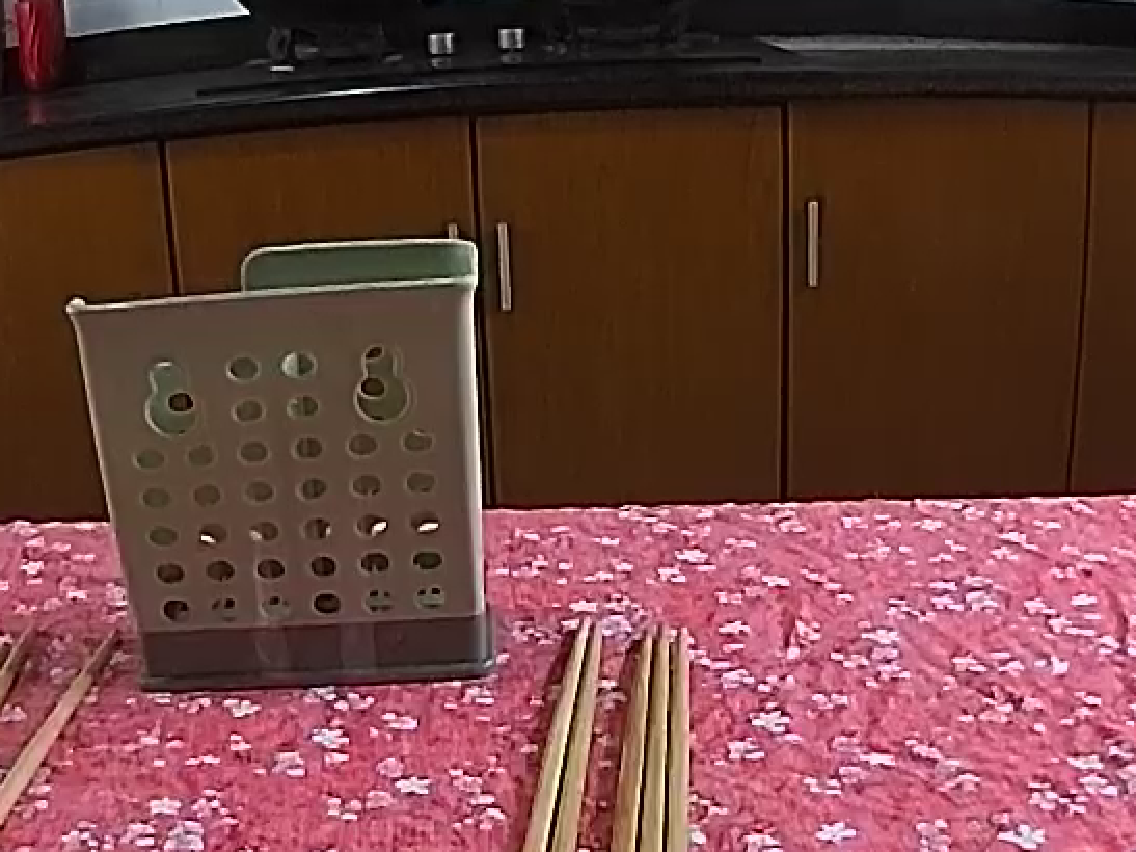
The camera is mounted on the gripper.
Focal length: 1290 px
(1) width of the pale perforated utensil holder? [centimeters]
Solution: 13.1 cm
(2) How far into the scene is the pale perforated utensil holder, counting from the camera? [centimeters]
Solution: 42.0 cm
(3) Tell me the distance between the pale perforated utensil holder at column 285, row 437 and the wooden chopstick at column 541, row 821. [centimeters]
Solution: 15.3 cm
